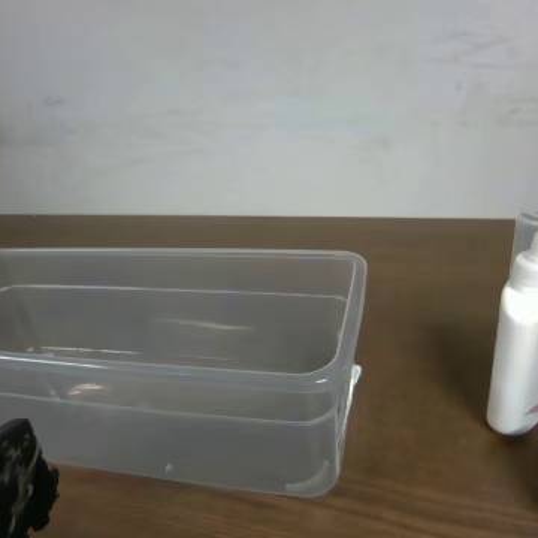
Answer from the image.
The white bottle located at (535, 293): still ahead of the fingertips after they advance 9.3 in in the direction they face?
no
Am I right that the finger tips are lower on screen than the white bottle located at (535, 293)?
yes
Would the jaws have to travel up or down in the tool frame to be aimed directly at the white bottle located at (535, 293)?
down
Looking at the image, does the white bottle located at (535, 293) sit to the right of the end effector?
yes
